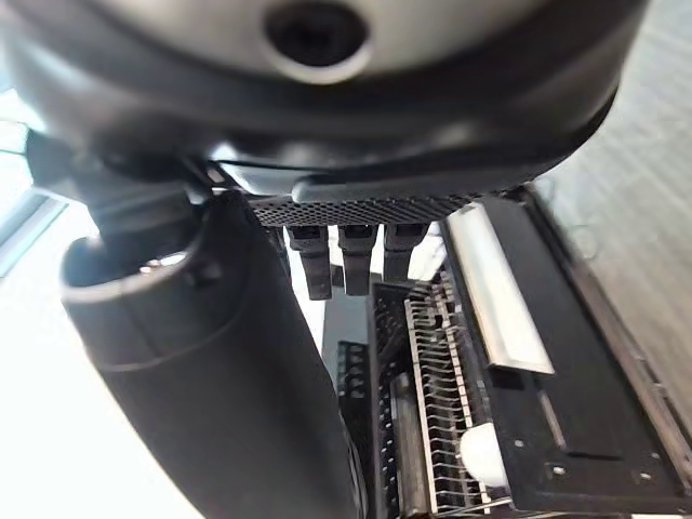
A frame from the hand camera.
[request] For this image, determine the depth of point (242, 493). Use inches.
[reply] About 2.6 in.
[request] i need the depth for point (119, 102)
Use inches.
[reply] About 1.7 in.
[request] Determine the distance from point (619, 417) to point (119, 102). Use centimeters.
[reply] About 63.8 cm.
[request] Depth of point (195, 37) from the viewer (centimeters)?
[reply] About 3.8 cm.
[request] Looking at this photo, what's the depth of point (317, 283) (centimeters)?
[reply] About 16.3 cm.
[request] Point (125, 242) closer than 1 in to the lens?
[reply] Nope.
